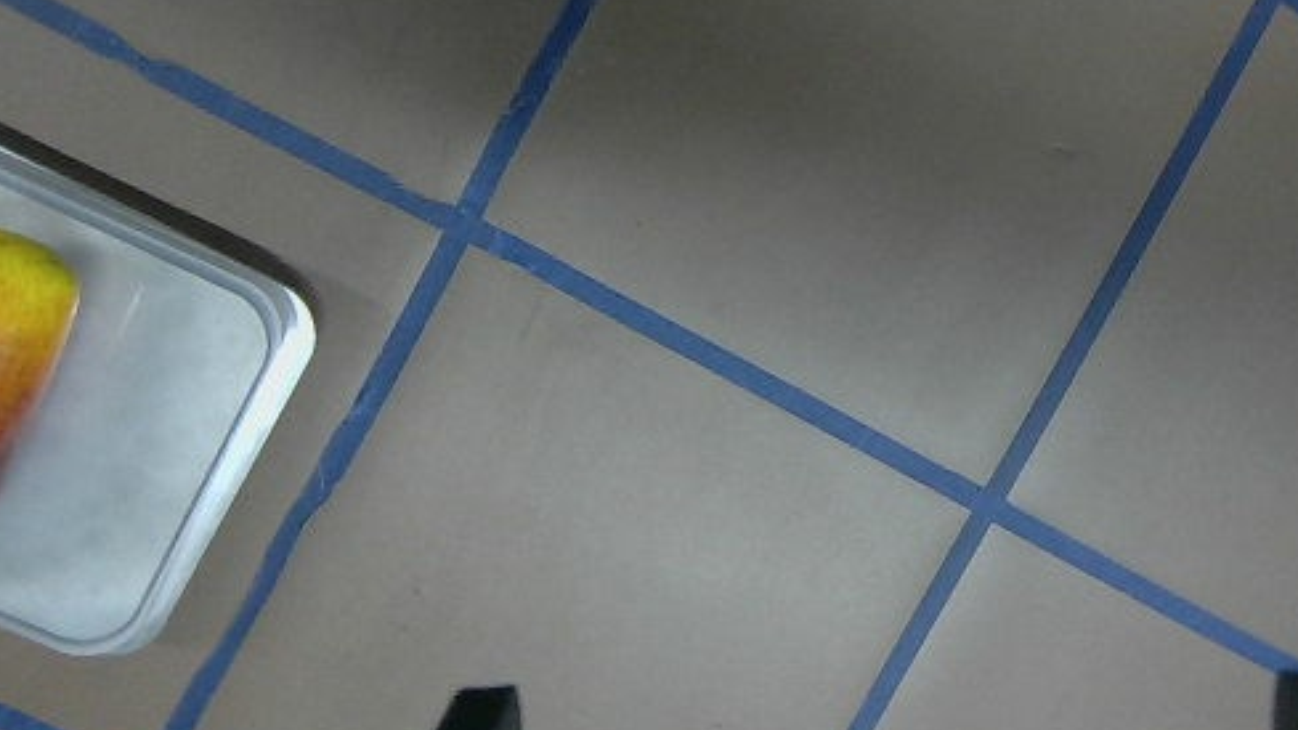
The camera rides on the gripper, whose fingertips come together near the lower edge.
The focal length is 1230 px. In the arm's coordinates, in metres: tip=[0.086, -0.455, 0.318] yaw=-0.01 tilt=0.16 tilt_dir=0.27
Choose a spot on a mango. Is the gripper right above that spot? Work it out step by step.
Mango: at (3, 288)
Where the gripper would land: (706, 357)
Error right in the picture ≈ -0.224 m
Error up in the picture ≈ 0.042 m
Picture right, in the arm's axes = (cos(yaw), sin(yaw)) = (cos(-0.01), sin(-0.01)) = (1.000, -0.010)
Picture up, in the arm's axes = (-sin(yaw), cos(yaw)) = (0.010, 1.000)
Move = error right * picture right + error up * picture up = -0.224 * (1.000, -0.010) + 0.042 * (0.010, 1.000) = (-0.224, 0.044) m
New position = tip + move = (0.086, -0.455) + (-0.224, 0.044) = (-0.138, -0.411) m
Length of the move = sqrt((-0.224)^2 + 0.044^2) = 0.228 m
Lined up (within 0.02 m)? 0.228 >= 0.02, so no
